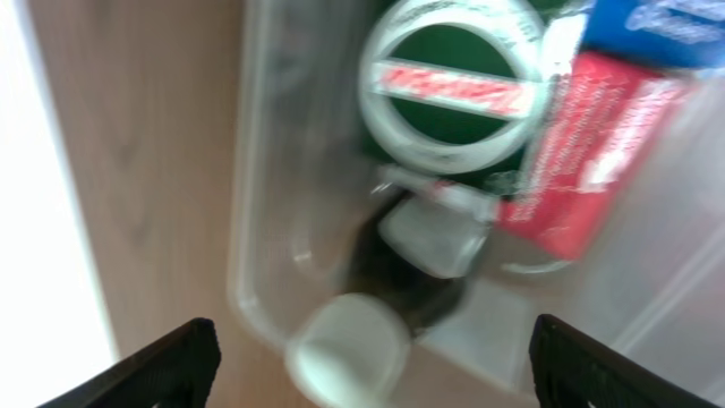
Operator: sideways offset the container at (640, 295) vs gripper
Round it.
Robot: Right 5 inches
